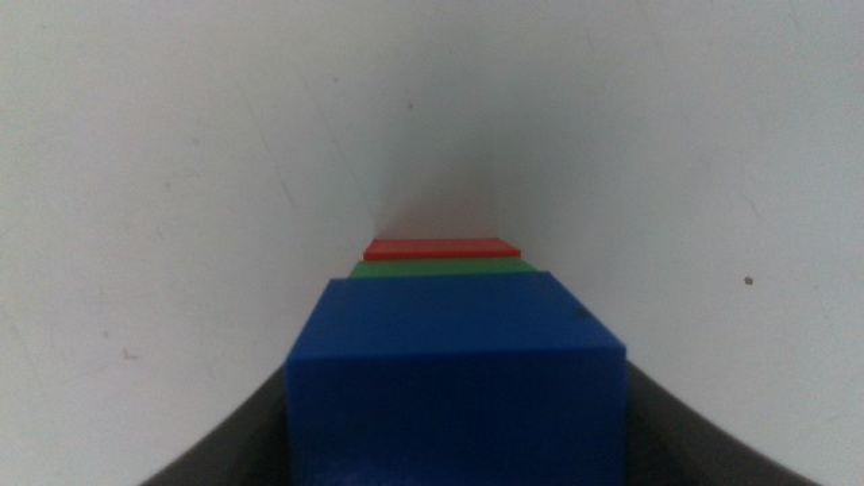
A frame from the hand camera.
In camera coordinates, the blue cube at (456,371) has a depth of 96mm.
In the wrist camera frame, the gripper points at the blue cube at (456,371) by going up.
The TCP must translate sideways to align with the blue cube at (456,371), by 1mm left.
